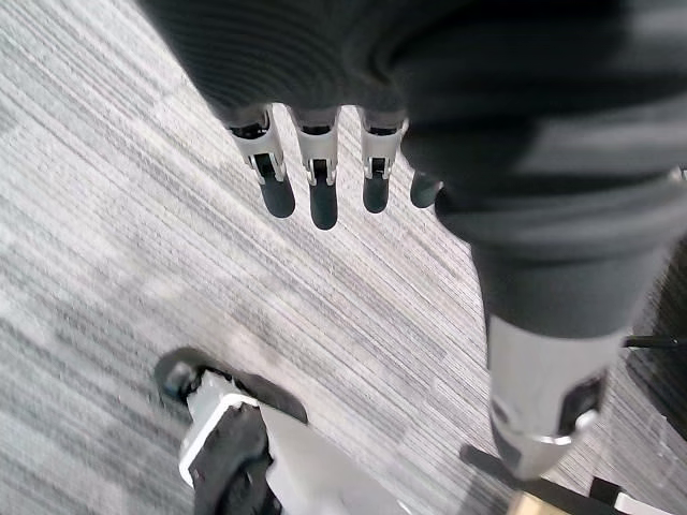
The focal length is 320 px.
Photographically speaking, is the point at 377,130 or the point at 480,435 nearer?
the point at 377,130

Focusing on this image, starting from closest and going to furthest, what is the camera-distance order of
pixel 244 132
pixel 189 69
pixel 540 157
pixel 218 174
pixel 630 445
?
pixel 540 157 < pixel 189 69 < pixel 244 132 < pixel 218 174 < pixel 630 445

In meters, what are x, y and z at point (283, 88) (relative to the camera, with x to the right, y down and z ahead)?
(-0.015, -0.039, 0.071)

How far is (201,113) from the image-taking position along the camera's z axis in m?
0.407

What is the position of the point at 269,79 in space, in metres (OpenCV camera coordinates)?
(-0.018, -0.040, 0.069)

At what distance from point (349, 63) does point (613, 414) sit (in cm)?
74.8

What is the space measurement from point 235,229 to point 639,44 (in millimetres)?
411

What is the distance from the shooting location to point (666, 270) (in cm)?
65.4

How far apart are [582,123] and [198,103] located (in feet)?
1.534

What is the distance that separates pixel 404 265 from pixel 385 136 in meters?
0.359

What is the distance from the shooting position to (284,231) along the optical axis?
427 millimetres

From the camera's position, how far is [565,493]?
0.322 metres

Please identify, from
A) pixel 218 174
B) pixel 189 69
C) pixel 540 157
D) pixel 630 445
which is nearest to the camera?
pixel 540 157

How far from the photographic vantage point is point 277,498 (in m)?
0.137

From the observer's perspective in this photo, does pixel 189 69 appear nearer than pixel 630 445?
Yes

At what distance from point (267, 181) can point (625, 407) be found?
74.7 cm

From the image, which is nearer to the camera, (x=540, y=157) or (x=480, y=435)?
(x=540, y=157)

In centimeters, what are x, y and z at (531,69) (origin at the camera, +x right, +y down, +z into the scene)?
(2.2, -2.4, 3.9)

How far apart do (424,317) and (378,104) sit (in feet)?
1.429

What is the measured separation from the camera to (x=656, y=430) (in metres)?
0.604

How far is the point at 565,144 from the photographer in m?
0.041

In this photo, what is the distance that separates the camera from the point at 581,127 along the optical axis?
0.132 feet

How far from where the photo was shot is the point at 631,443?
1.884 feet
